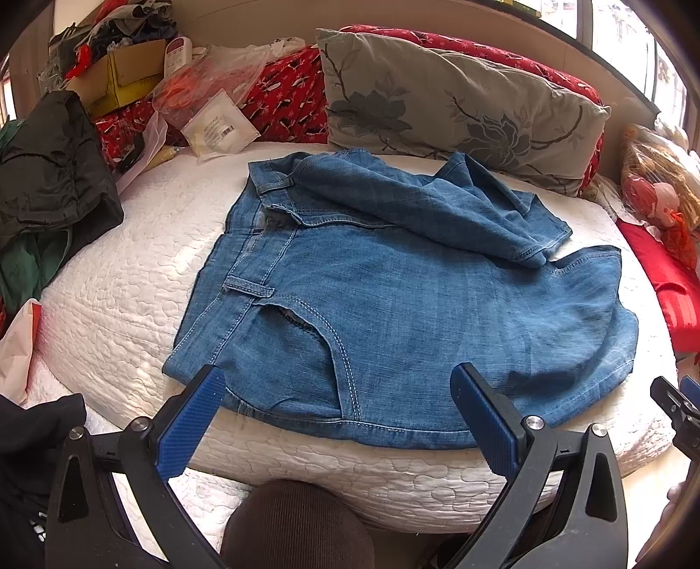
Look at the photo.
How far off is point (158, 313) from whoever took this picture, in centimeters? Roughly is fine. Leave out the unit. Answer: 25
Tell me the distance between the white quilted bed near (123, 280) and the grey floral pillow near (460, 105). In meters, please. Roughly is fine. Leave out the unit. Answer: 0.63
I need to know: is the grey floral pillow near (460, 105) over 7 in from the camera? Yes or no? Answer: Yes
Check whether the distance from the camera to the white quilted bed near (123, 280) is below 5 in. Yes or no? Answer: No
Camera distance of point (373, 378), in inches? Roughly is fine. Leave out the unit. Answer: 8
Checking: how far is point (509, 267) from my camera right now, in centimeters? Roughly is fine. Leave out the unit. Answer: 27
